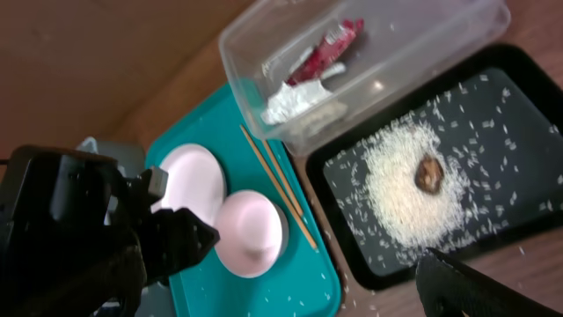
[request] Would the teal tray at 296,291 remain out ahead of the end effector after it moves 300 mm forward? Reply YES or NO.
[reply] NO
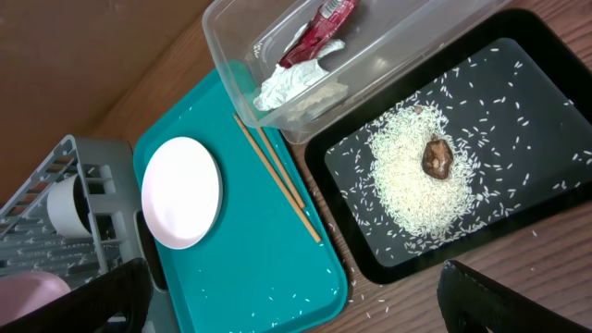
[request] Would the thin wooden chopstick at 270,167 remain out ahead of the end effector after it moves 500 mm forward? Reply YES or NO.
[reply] NO
